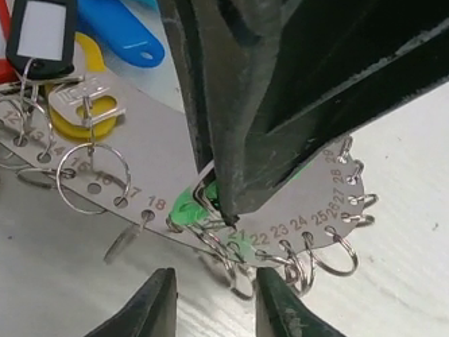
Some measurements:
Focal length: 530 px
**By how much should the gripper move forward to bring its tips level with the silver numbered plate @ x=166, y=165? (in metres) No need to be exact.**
That'd be 0.04 m.

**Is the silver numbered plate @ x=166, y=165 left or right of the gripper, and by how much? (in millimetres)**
16 mm left.

